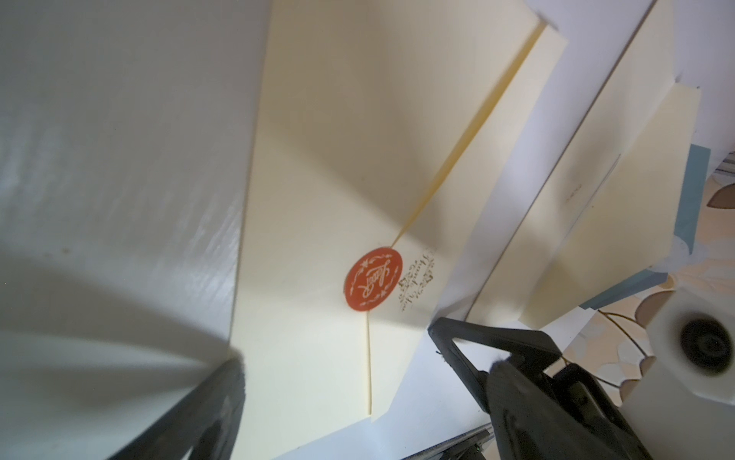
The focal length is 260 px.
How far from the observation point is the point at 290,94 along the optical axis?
0.07 metres

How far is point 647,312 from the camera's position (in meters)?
0.58

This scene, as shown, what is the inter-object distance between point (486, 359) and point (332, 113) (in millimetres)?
259

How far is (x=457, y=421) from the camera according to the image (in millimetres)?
336

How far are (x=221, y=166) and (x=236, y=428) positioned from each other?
0.09 m

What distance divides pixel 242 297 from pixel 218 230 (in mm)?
24

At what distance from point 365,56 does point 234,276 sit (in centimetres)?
7.4

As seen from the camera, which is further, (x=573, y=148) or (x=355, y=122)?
(x=573, y=148)

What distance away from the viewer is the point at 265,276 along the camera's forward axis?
8.7cm

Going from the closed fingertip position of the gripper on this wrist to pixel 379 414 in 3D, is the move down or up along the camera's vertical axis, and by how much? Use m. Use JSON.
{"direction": "down", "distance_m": 0.078}

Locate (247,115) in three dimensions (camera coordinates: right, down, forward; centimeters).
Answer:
(-3.0, -2.7, 6.4)

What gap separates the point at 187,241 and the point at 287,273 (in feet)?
0.10

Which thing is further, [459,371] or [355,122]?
[459,371]

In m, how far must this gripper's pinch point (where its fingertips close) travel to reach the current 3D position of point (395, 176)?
0.07

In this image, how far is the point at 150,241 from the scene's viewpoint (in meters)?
0.07

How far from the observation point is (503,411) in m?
0.09

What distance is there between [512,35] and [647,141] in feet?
0.67

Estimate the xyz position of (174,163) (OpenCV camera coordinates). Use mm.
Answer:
(-46, -15, 62)

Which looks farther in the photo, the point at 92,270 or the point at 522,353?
the point at 522,353

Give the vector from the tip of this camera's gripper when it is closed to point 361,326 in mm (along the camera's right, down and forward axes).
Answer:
(-2, -6, 31)

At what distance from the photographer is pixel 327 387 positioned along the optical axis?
137 mm

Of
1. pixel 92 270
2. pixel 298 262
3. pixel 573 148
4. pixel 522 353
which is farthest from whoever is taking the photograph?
pixel 522 353

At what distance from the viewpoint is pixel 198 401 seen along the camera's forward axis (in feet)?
0.24

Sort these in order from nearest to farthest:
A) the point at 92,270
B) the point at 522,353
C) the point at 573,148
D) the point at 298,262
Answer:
the point at 92,270
the point at 298,262
the point at 573,148
the point at 522,353

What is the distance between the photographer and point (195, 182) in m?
0.07

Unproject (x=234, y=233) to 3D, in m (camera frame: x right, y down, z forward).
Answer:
(-0.040, 0.001, 0.077)

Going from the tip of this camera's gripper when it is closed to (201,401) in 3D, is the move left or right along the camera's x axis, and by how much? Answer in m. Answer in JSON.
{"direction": "left", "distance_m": 0.047}
